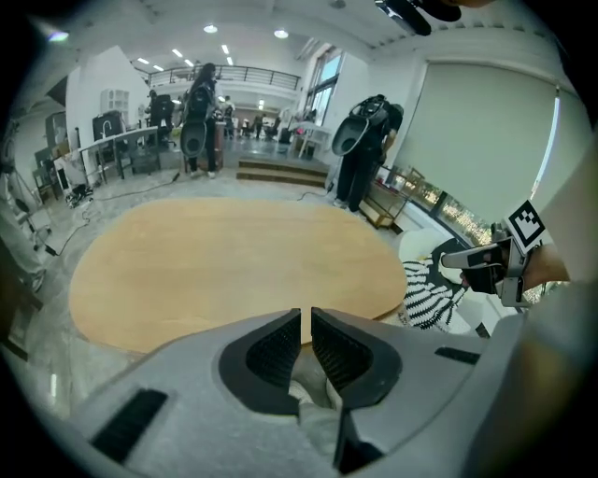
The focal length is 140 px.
### I want to know how far the spot at pixel (327, 178) is from the camera. Measure in cm.
217.3

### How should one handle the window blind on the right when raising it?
Raise it slowly and evenly so that the material does not crease or jam.

### How far away does the table at (234, 266) sit from the point where this was shot? Measure in cm.
26.9

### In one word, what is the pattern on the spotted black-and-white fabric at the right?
Striped

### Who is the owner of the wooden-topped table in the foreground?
The photo does not show that.

